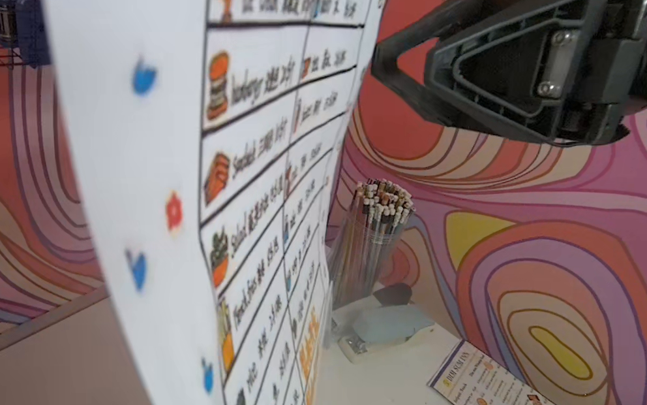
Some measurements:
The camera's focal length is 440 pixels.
depth at the surface at column 486, row 302	782 mm
farther item, the surface at column 221, row 179 vs the surface at column 527, row 59	the surface at column 527, row 59
depth to the surface at column 232, row 94	85 mm
spatial distance the surface at column 589, row 257 to the surface at column 221, row 179	715 mm
range the surface at column 232, row 94 to the surface at column 486, row 302	768 mm
depth of the surface at column 600, row 378	726 mm
closer one (the surface at column 544, row 28, the surface at column 589, row 257)	the surface at column 544, row 28
range the surface at column 600, row 378 to the surface at column 527, row 59	635 mm
